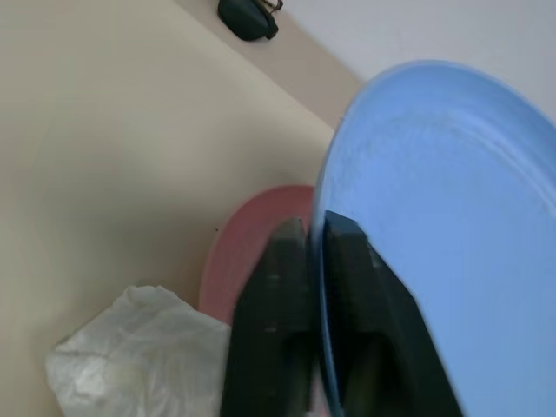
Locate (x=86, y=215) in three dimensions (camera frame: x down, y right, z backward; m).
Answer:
(0.004, -0.099, -0.179)

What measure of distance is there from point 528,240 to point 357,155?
0.347ft

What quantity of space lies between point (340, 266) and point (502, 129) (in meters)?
0.155

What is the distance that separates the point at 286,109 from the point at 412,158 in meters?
0.232

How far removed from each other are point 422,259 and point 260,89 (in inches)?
10.64

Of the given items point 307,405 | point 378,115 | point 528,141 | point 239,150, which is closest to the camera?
point 307,405

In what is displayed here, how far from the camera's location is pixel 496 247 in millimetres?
152

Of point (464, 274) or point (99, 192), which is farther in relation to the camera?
point (99, 192)

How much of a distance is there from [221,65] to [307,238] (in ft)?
0.969

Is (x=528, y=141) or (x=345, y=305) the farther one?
(x=528, y=141)

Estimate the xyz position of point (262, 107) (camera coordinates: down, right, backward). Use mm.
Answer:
(-98, -11, -335)

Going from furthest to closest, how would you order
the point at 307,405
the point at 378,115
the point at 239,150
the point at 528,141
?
the point at 239,150 > the point at 528,141 > the point at 378,115 > the point at 307,405

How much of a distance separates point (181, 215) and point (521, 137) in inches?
7.59

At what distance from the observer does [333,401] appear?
2.68 inches

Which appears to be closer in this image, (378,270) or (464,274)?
(378,270)

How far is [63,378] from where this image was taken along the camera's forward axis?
0.450ft

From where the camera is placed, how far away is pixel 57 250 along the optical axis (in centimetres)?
16.2

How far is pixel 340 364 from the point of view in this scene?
2.59 inches

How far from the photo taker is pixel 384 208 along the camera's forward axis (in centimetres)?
12.9

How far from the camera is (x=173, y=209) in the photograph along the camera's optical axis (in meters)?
0.211

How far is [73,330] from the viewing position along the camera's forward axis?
148 mm

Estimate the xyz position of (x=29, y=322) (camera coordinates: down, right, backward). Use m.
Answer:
(0.048, -0.102, -0.141)

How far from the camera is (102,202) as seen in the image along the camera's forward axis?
0.618 feet
